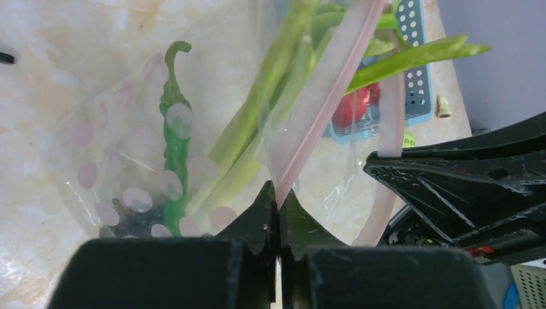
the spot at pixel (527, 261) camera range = 0.164 metres
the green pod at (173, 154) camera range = 0.332 metres
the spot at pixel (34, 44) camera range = 0.270 metres
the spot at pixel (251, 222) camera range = 0.093 metres
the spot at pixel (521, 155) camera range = 0.152 metres
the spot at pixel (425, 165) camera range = 0.180 metres
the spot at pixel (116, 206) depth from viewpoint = 0.310 metres
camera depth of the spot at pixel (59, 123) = 0.281 metres
